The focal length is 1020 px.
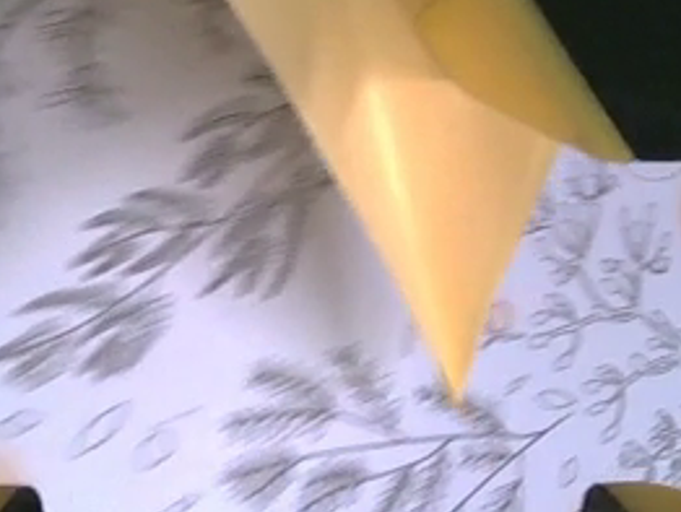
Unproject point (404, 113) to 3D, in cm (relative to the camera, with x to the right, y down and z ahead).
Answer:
(1.0, -2.3, 16.1)

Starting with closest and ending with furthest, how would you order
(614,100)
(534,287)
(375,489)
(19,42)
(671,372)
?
(614,100), (19,42), (375,489), (534,287), (671,372)

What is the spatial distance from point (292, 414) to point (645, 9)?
0.371 ft

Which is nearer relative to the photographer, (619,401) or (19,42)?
(19,42)

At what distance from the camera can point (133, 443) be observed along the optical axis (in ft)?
0.604

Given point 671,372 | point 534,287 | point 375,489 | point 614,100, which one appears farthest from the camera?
point 671,372

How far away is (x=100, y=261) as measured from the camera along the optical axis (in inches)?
7.15

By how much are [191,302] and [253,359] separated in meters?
0.017

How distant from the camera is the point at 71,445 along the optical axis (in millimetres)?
178

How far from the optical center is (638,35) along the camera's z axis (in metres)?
0.121

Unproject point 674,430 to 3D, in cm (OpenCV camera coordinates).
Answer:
(8.4, 4.3, 26.5)

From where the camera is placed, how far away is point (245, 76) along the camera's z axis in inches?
7.84

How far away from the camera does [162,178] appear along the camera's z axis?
0.189 metres

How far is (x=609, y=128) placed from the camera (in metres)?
0.132

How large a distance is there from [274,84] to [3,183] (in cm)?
5.9

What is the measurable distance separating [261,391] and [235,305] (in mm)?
17

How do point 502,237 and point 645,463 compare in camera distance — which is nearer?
point 502,237

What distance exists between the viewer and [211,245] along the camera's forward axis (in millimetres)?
194

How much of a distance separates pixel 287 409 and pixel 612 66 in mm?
103

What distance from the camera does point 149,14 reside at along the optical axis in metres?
0.188

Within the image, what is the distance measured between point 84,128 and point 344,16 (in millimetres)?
57

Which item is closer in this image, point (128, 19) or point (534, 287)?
point (128, 19)

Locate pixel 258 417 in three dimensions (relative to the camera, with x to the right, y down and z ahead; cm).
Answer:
(-1.6, 3.1, 19.9)
